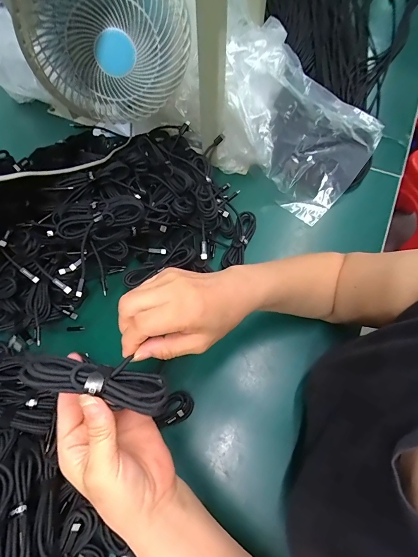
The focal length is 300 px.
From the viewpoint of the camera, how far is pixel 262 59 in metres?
0.453

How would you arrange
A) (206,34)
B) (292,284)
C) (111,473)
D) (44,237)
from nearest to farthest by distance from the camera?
(111,473), (292,284), (206,34), (44,237)

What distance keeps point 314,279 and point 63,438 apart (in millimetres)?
284

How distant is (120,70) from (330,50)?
53.2cm

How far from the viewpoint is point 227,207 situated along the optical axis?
0.512m

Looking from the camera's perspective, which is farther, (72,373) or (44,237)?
(44,237)

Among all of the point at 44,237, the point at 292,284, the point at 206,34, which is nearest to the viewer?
the point at 292,284

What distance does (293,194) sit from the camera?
521 mm

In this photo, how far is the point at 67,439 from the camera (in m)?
0.235

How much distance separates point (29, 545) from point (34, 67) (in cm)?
54.1

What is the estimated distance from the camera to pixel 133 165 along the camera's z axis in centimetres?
44.0

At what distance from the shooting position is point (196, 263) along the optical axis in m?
0.443

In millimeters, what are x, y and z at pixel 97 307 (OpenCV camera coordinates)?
(-175, 45, 470)

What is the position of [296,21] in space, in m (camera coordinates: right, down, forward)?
(0.202, -0.596, 0.695)

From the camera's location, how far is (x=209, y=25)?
36.9 centimetres

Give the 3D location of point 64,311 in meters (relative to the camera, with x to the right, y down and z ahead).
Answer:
(-0.212, 0.049, 0.439)

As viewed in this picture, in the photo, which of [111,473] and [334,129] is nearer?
[111,473]

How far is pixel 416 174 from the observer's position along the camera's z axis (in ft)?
3.373

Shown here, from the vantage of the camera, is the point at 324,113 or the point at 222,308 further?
the point at 324,113

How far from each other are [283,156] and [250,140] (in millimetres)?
70

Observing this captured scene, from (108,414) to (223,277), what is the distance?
0.145m

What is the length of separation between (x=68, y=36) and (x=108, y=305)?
0.349 meters

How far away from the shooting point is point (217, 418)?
70.8 centimetres
